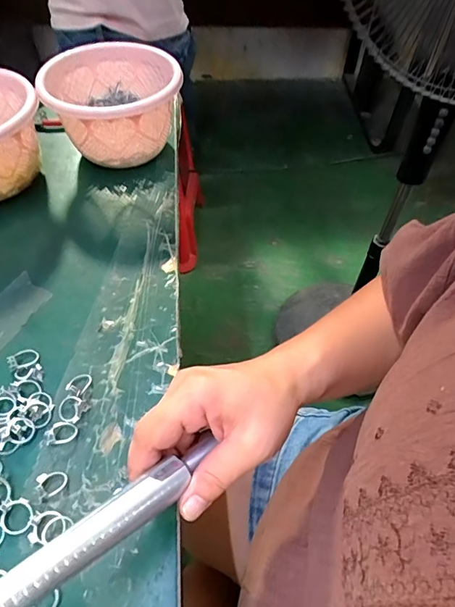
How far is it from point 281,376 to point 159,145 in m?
0.32

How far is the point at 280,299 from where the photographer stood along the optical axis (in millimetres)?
1348

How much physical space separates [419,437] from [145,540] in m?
0.18

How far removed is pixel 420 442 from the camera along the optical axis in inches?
7.45

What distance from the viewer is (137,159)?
471 mm

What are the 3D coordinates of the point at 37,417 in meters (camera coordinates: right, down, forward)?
(-0.139, 0.083, 0.309)

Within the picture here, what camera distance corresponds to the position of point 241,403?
9.59 inches

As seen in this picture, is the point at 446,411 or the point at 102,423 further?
the point at 102,423

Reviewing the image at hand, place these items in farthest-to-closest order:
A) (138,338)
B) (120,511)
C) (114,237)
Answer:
(114,237)
(138,338)
(120,511)

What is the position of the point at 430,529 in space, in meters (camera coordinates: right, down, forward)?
(0.083, 0.092, 0.173)

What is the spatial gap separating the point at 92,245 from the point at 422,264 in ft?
0.98

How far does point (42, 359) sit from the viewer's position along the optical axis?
0.34 metres

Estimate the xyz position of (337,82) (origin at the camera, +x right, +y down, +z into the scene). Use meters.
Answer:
(0.512, -1.028, 1.975)

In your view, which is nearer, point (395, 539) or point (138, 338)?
point (395, 539)

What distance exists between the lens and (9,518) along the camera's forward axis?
0.902 feet

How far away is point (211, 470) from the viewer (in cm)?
24.1

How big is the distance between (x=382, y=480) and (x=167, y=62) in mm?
463

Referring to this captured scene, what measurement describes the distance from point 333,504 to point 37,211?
1.306 ft

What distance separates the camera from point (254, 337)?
4.190 ft

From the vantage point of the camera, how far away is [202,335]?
1239 millimetres

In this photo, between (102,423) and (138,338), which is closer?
(102,423)

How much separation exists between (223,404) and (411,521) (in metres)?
0.11

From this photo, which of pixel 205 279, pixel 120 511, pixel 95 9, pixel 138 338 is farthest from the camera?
pixel 205 279
